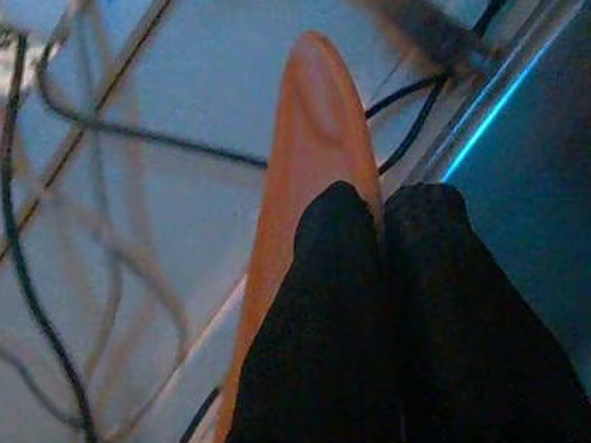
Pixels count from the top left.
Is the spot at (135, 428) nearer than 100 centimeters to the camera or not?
yes
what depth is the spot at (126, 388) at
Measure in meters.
roughly 0.50 meters
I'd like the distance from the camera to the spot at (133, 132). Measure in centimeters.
roughly 42 centimeters
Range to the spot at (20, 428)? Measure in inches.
roughly 20 inches
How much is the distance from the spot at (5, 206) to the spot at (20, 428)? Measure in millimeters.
roughly 206 millimeters
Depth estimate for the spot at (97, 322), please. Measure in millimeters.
roughly 476 millimeters
